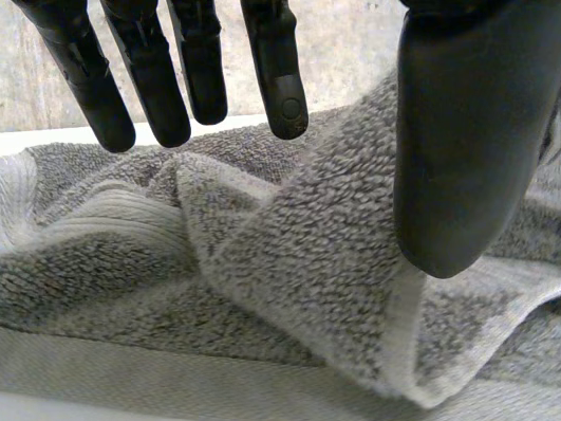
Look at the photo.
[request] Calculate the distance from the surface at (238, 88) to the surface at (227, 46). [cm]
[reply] Approximately 7.4 cm.
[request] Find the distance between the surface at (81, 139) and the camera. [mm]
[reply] About 558 mm.
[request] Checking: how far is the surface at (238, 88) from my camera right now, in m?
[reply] Roughly 0.735 m from the viewpoint.
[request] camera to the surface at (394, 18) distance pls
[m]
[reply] 0.889 m, roughly.
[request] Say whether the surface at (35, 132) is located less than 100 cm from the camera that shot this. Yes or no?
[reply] Yes
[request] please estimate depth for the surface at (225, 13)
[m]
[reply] The surface at (225, 13) sits about 0.680 m away.
